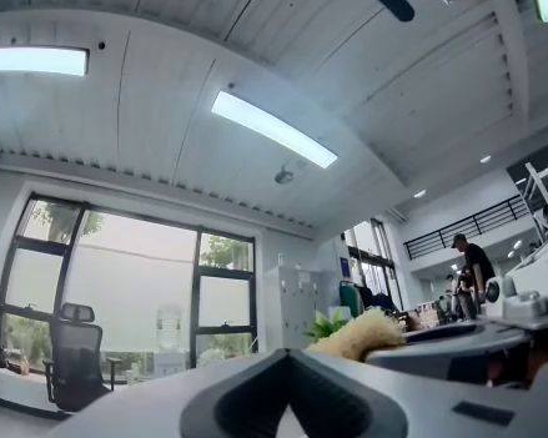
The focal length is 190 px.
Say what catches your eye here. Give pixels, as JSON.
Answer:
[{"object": "scrubber", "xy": [361, 331]}]

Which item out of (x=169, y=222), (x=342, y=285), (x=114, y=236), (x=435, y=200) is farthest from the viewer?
(x=435, y=200)

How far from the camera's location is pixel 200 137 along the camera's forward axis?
195.0 centimetres

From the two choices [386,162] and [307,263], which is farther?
[307,263]

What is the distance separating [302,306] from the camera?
2.308m

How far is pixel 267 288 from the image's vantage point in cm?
249.7

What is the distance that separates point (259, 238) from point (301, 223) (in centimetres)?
95.5

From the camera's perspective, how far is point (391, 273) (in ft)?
19.663

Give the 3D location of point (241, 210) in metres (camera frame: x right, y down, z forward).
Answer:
(-0.511, -0.143, 2.985)

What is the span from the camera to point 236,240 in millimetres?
3160

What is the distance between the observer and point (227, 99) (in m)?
1.272

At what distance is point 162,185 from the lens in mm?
2420

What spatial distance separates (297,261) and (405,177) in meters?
2.245

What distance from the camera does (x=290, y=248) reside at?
3360 mm

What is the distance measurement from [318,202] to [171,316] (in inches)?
103.47

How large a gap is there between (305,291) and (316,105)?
219.7 cm

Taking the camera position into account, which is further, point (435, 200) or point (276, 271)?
point (435, 200)

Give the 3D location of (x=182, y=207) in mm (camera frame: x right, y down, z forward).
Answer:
(-1278, -187, 2565)
